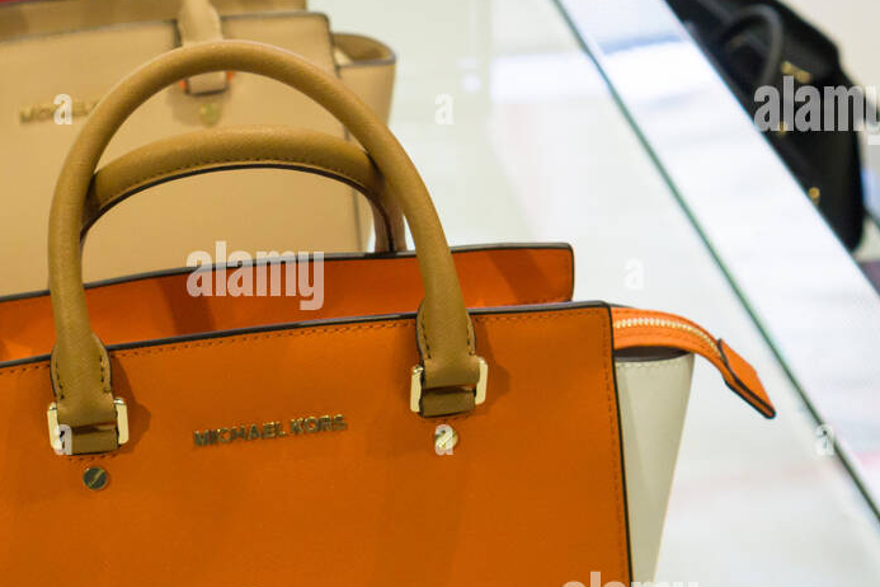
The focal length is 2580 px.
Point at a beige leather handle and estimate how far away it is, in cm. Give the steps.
Position in the image: (66, 268)
Opposite edges: (50, 252), (442, 239)
Size in the image = sqrt((442 - 50)**2 + (252 - 239)**2) = 392 px
Physical size ~ 16.5 cm
Distance from the camera = focal length * physical size / size in the image = 2580 * 16.5 / 392 = 108.6 cm
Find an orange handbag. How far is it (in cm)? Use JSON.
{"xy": [273, 517], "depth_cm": 110.6}
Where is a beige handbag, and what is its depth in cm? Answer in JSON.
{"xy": [8, 116], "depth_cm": 132.2}
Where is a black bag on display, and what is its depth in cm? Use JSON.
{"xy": [777, 65], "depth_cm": 185.7}
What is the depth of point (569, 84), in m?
1.753
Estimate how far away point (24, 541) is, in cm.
109.6
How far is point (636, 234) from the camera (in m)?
1.569
